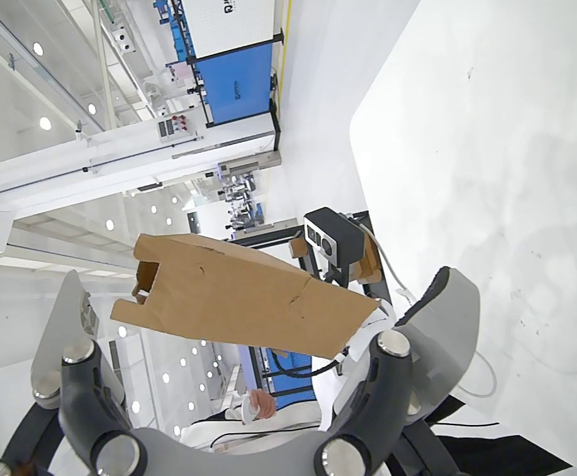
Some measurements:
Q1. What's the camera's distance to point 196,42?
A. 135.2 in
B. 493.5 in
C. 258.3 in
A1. A.

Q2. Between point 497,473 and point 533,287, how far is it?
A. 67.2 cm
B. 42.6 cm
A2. A.

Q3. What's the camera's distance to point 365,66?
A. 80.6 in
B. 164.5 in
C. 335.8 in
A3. A.

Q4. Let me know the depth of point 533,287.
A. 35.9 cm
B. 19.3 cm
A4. A.

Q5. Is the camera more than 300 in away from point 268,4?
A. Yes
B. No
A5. B.

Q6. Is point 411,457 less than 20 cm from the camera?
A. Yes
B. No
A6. A.

